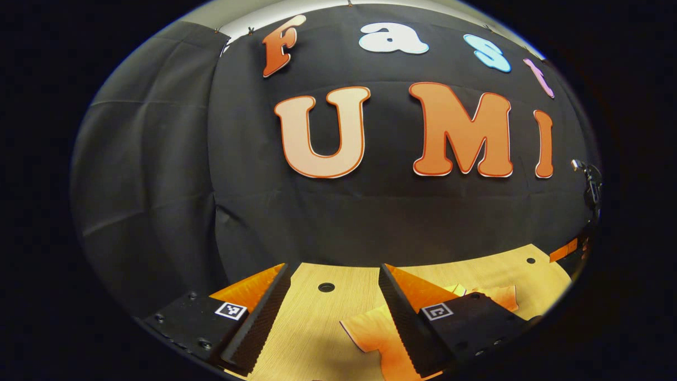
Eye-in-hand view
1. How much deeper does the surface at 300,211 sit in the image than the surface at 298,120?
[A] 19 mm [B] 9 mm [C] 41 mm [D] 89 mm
D
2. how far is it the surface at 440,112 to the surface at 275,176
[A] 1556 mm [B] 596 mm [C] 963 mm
B
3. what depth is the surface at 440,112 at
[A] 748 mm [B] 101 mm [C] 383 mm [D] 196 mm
C
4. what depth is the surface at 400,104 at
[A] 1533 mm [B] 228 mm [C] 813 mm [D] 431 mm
D
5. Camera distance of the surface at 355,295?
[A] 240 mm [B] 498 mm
B
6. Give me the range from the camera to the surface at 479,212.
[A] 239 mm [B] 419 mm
B
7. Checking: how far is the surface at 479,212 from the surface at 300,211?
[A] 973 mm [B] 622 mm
B
